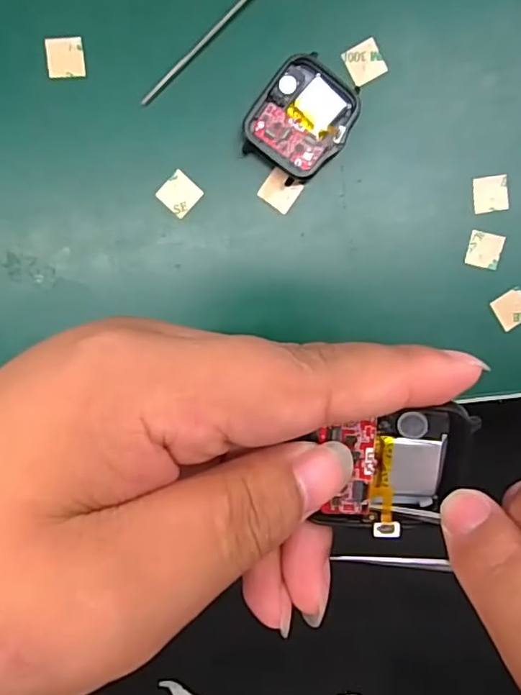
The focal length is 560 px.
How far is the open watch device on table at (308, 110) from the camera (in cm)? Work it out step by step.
Opposite edges: (315, 56), (244, 154)
Real size ≈ 5.1 cm
Size in the image = sqrt((315 - 244)^2 + (154 - 56)^2) = 121 px
Distance from the camera = focal length * real size / size in the image = 560 * 5.1 / 121 = 23.6 cm
